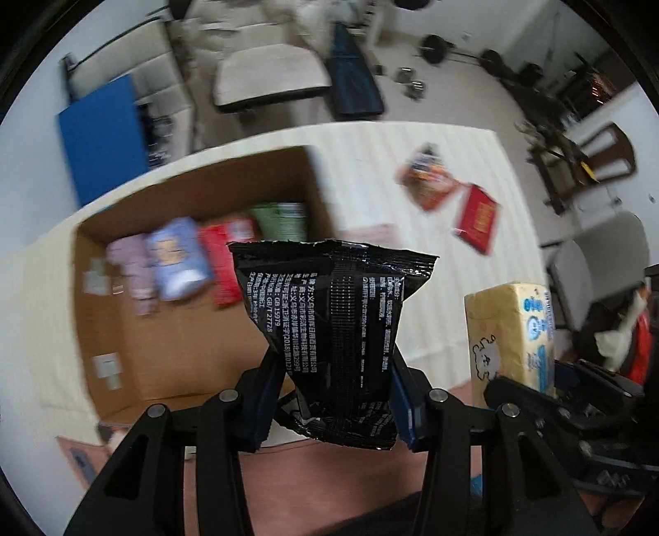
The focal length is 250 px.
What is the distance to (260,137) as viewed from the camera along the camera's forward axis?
347 millimetres

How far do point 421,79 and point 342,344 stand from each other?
2.017 metres

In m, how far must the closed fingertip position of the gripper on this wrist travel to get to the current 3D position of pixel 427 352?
0.264

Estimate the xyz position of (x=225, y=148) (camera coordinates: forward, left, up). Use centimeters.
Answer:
(33.9, 16.9, 20.9)

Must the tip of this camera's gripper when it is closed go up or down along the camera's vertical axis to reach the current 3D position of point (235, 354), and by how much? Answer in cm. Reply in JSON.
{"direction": "down", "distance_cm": 6.2}

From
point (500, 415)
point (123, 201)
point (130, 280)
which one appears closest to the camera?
point (500, 415)

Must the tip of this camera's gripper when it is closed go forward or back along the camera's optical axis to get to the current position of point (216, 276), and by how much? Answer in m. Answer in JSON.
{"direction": "forward", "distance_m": 0.161}

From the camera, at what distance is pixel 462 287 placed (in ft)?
1.187

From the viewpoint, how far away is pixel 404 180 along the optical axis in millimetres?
369

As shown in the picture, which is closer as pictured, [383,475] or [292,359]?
[292,359]

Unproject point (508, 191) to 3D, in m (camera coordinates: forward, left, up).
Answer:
(0.405, -0.367, 0.183)

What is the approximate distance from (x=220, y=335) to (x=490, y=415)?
30.9 centimetres

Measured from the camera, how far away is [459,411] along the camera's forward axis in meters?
0.072

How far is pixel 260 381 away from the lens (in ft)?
0.314

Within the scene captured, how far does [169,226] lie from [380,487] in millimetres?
505

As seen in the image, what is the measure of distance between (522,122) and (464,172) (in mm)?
2164

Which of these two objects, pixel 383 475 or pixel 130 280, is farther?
pixel 383 475

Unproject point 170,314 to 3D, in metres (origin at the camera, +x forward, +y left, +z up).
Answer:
(0.294, 0.221, -0.048)

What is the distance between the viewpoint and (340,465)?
0.305m

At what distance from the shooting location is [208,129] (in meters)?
1.019

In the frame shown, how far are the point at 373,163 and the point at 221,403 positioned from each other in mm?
382

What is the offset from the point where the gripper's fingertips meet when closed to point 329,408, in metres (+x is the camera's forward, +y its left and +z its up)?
(-0.019, 0.001, -0.028)

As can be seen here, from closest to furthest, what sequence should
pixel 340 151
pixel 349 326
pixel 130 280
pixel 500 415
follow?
pixel 500 415, pixel 349 326, pixel 130 280, pixel 340 151

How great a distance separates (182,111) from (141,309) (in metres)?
0.789

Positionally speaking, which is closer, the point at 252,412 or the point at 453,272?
the point at 252,412

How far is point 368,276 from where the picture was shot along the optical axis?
9.7cm

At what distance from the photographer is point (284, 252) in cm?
10.6
